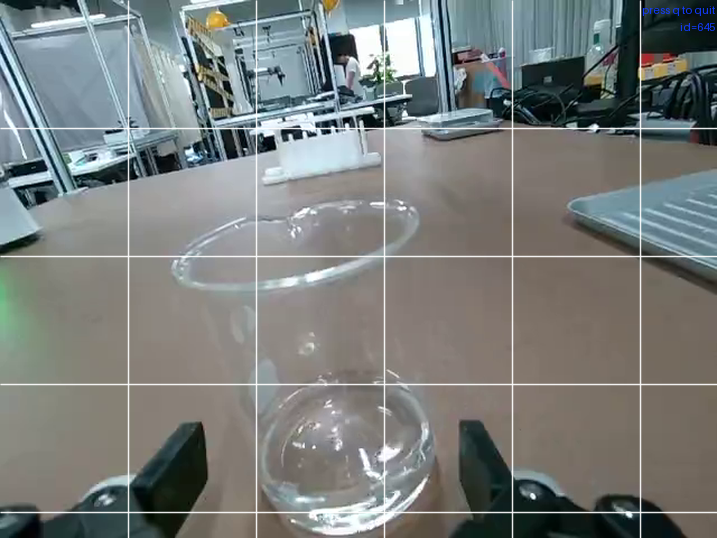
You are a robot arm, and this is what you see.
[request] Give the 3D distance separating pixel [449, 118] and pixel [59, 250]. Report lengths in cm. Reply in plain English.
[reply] 79.9 cm or so.
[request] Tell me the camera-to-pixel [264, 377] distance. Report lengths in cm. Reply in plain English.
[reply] 21.9 cm.
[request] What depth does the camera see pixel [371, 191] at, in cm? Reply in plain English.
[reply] Its depth is about 61.7 cm.
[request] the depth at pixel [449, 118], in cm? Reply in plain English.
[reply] Roughly 98.4 cm from the viewpoint.
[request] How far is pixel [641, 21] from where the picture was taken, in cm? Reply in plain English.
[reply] About 92.0 cm.
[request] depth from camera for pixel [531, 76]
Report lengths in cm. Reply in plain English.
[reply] Depth: 116.1 cm.
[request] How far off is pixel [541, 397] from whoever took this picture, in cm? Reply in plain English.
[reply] About 19.0 cm.
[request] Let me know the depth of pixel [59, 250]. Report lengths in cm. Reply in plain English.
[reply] Close to 61.2 cm.
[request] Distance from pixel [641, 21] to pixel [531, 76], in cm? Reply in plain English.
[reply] It comes to 27.8 cm.
